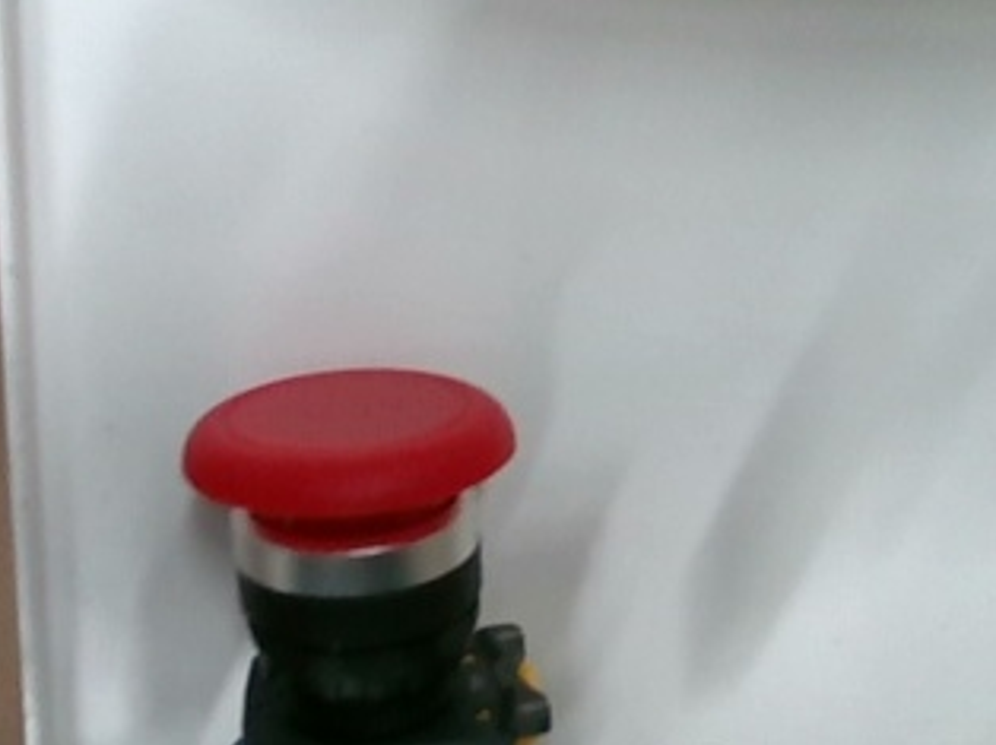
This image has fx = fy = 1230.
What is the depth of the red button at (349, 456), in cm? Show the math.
Actual span ≈ 3.6 cm
Endpoints: (185, 456), (509, 456)
Span in pixels = 509 - 185 = 324 px
Depth = focal length · actual span / span in pixels = 1230 · 3.6 / 324 = 13.7 cm
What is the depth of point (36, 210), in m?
0.143
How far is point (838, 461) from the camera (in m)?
0.170
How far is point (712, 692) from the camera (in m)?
0.176
